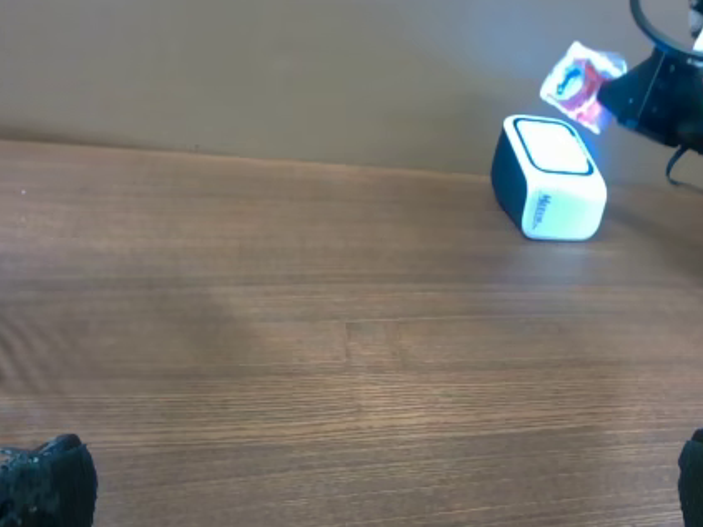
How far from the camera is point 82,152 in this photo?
22.08 inches

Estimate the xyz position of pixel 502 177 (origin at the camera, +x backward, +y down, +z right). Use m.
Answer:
(-0.555, -0.090, 0.159)

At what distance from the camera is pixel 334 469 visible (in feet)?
0.918

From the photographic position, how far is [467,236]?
507 millimetres

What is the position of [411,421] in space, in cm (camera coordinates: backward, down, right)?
(-31.2, 9.2, 3.5)

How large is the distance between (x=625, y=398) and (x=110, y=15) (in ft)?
1.786

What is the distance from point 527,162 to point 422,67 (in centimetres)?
15.8

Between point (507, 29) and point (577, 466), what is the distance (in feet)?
1.473

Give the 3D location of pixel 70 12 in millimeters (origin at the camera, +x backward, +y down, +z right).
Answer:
(-515, -228, -254)

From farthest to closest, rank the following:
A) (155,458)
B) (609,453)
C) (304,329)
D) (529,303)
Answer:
(529,303)
(304,329)
(609,453)
(155,458)

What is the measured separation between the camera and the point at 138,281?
1.299 ft

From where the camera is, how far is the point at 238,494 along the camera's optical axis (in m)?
0.264

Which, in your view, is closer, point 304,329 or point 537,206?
point 304,329

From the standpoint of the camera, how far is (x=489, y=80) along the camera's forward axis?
23.08 inches

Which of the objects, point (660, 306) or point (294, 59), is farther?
point (294, 59)

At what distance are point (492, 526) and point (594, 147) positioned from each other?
525 mm

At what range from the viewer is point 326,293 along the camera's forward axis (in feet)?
1.341

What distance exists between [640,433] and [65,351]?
13.92 inches

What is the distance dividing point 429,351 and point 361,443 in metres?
0.093

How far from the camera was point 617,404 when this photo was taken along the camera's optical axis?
340 mm

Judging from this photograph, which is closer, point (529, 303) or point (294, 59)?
point (529, 303)

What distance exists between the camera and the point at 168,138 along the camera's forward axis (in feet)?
1.925

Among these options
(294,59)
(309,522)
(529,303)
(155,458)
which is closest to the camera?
(309,522)
